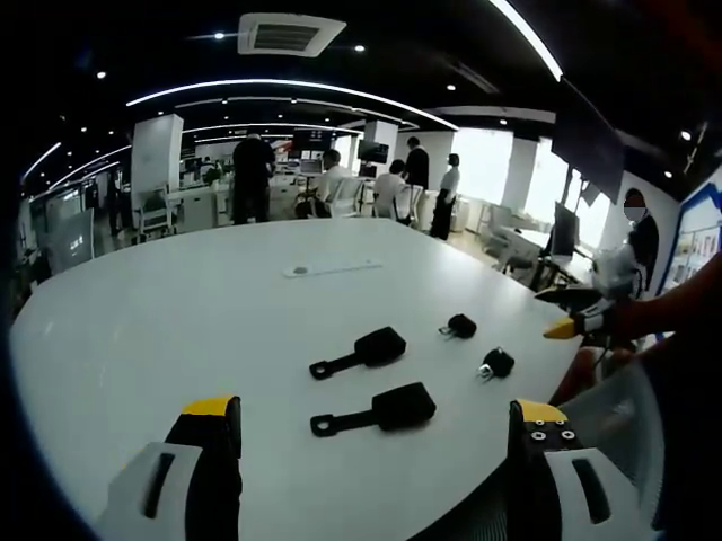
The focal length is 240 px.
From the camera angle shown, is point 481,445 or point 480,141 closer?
point 481,445

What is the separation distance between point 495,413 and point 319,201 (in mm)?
2645

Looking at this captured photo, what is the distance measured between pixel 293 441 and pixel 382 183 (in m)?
3.125

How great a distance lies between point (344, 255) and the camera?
0.764 meters

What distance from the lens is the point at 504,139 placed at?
402.2 centimetres

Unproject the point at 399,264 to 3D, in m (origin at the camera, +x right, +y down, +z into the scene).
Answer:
(0.086, -0.072, 0.759)

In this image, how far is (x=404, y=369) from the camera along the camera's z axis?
371 millimetres

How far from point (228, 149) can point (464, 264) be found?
19.924 ft

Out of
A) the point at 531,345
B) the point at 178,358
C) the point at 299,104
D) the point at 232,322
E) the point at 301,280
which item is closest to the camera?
the point at 178,358

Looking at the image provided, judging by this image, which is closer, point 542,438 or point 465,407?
point 542,438

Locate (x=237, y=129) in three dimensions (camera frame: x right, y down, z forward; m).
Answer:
(-3.350, -3.906, 4.240)

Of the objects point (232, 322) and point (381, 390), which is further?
point (232, 322)

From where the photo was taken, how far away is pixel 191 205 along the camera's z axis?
2.132 m

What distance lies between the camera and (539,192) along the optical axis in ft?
12.396

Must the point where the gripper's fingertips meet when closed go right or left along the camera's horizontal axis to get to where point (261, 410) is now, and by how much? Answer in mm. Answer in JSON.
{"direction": "left", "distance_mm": 152}

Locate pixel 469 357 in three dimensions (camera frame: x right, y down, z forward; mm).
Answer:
(181, 133, 409)

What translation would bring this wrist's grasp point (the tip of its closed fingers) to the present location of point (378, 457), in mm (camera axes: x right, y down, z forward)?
(3, 145, 118)

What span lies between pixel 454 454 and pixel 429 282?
49.2cm

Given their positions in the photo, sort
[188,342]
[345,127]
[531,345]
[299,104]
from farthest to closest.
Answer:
[345,127]
[299,104]
[531,345]
[188,342]

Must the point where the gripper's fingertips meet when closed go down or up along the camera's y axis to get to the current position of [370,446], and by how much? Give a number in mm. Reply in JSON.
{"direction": "down", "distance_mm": 137}

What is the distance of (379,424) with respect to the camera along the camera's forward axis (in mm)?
264

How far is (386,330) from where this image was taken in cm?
40.4

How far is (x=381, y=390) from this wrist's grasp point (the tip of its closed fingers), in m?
0.231

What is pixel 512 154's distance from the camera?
13.179 ft

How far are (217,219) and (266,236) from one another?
2273 mm

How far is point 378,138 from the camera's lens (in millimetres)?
5354

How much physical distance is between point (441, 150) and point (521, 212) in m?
2.759
